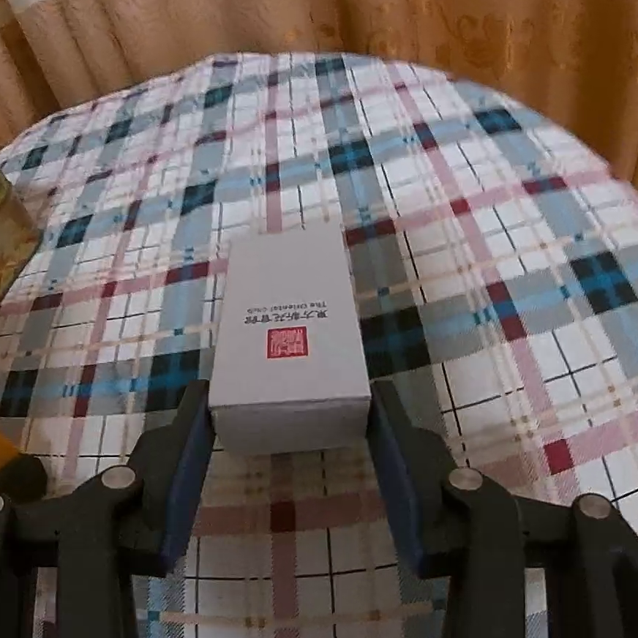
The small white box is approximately 4.0 cm in width.
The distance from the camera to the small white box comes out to 10.7 cm.
